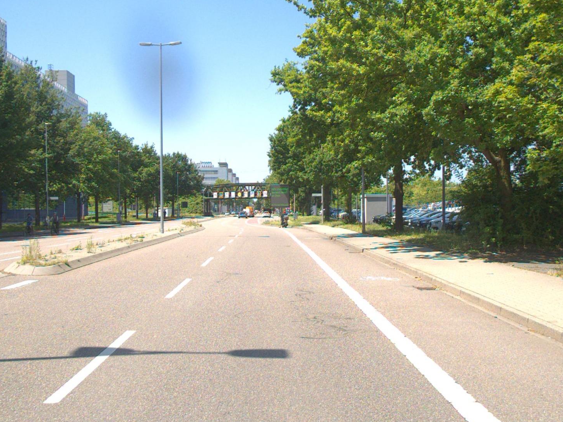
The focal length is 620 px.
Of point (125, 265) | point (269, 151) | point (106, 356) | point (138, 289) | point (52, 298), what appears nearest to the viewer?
point (106, 356)

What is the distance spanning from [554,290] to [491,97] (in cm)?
502

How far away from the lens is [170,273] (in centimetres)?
1488

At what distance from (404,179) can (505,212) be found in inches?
430

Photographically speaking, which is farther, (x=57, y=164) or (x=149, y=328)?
(x=57, y=164)

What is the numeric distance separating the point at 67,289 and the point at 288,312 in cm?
476

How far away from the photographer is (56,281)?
1316 cm

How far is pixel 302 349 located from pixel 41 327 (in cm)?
351

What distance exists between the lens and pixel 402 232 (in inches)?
1305

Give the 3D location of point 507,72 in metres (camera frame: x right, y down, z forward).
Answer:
(5.67, -3.32, 15.71)

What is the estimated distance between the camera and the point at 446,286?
504 inches

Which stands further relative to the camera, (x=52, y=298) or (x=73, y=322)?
(x=52, y=298)

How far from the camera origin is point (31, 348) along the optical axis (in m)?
6.83

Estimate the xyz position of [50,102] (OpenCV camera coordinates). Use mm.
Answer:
(-25817, -11545, 69490)

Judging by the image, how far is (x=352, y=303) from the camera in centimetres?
1049

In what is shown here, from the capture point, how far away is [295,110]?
32912mm

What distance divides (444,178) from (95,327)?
882 inches

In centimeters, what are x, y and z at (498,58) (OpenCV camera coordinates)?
(537, -360, 1549)

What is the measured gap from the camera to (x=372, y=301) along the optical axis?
35.6 feet

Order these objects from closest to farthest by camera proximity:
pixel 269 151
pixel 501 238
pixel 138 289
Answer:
pixel 138 289 < pixel 501 238 < pixel 269 151

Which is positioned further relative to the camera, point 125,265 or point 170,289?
point 125,265

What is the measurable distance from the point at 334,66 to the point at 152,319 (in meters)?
13.8

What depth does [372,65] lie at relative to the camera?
2019cm
